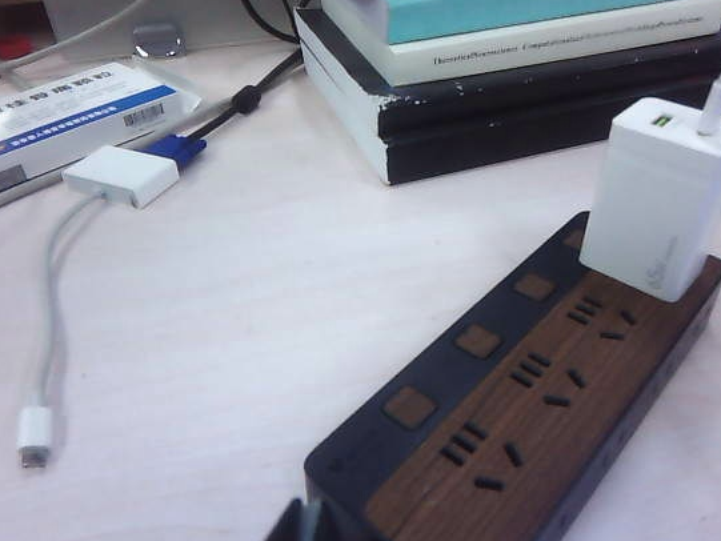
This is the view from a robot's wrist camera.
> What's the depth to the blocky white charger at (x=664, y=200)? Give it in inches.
around 8.9 inches
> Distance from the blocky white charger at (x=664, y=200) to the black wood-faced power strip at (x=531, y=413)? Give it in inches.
around 3.8 inches
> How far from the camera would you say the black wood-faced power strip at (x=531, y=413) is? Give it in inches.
around 8.2 inches
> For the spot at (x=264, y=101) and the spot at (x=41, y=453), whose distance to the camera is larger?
the spot at (x=264, y=101)
